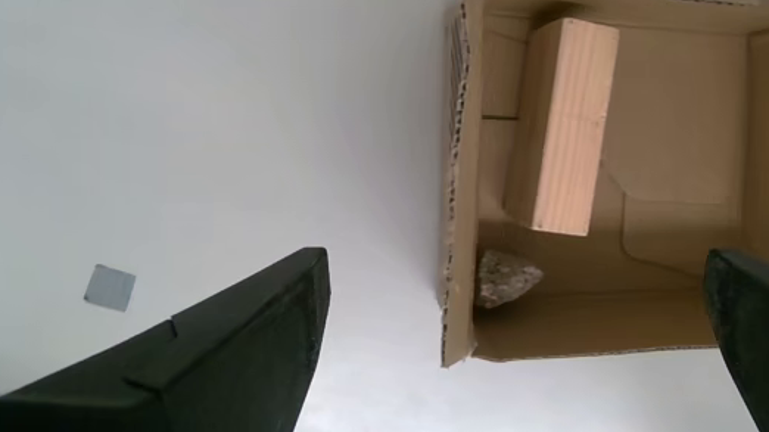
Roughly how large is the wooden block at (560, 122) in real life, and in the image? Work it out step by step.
Real span ≈ 12.4 cm
Edge pixels: (543, 231), (577, 19)
Apparent span = sqrt((577 - 543)^2 + (231 - 19)^2) = 215 px
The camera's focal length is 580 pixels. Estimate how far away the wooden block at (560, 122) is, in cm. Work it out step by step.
Distance from the camera = focal length * real span / apparent span = 580 * 12.4 / 215 = 33.5 cm
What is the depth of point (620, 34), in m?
0.41
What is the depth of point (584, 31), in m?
0.33
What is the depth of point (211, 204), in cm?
36.6
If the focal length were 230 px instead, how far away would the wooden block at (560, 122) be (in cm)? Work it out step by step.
Distance from the camera = focal length * real span / apparent span = 230 * 12.4 / 215 = 13.3 cm
